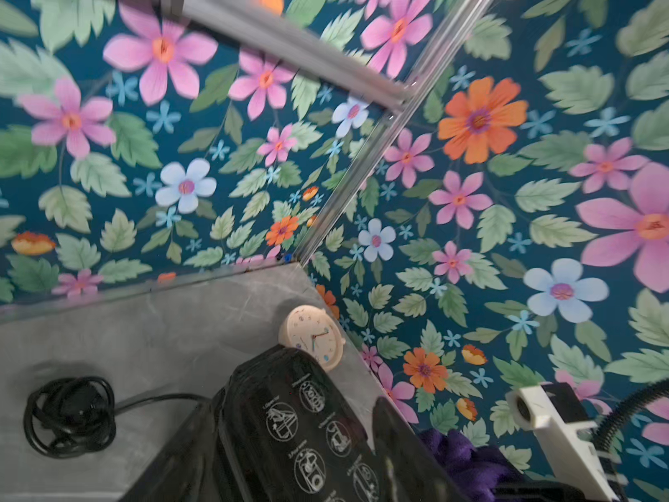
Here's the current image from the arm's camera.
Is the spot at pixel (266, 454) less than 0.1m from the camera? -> nope
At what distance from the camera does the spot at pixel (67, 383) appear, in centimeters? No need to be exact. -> Approximately 28cm.
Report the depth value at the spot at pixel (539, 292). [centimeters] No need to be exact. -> 47cm or so.
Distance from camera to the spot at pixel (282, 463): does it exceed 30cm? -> nope
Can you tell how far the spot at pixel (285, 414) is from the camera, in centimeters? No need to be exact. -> About 20cm from the camera.
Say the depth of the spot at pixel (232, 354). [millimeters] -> 453mm from the camera.
